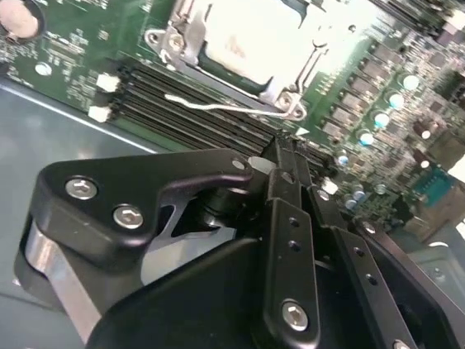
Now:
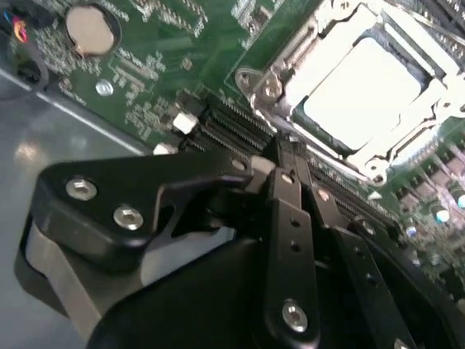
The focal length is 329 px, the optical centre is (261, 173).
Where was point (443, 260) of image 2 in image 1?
[390, 189]
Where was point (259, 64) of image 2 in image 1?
[161, 22]
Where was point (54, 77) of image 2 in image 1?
[0, 66]
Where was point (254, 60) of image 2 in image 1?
[157, 20]
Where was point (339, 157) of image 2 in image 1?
[254, 96]
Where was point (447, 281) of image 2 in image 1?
[398, 209]
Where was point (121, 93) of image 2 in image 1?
[58, 71]
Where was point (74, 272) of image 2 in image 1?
on the gripper
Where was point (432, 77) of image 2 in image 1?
[308, 3]
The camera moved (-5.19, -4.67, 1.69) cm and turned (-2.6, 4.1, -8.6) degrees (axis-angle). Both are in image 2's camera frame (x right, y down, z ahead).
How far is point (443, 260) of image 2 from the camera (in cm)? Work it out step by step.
Match in image 1: (390, 189)
Lens distortion: small
Corrected for the turn = (390, 189) rotated by (2.6, -4.1, 8.6) degrees = (361, 191)
Disparity in x = 361 − 443 = -82 px
Pixels from centre = 361 − 261 = 100 px
Depth = (focal length × move right − pixels from centre × move ahead) ÷ disparity = (329 × (-5.19) − 100 × 1.69) ÷ (-82) = (-1707.51 − 169) ÷ (-82) = -1876.51 ÷ (-82) = 22.9 cm
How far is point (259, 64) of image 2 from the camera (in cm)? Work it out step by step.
Match in image 1: (161, 22)
Lens distortion: small
Corrected for the turn = (161, 22) rotated by (2.6, -4.1, 8.6) degrees = (158, -16)
Disparity in x = 158 − 259 = -101 px
Pixels from centre = 158 − 261 = -103 px
Depth = (focal length × move right − pixels from centre × move ahead) ÷ disparity = (329 × (-5.19) − (-103) × 1.69) ÷ (-101) = (-1707.51 − (-174.07)) ÷ (-101) = -1533.44 ÷ (-101) = 15.2 cm
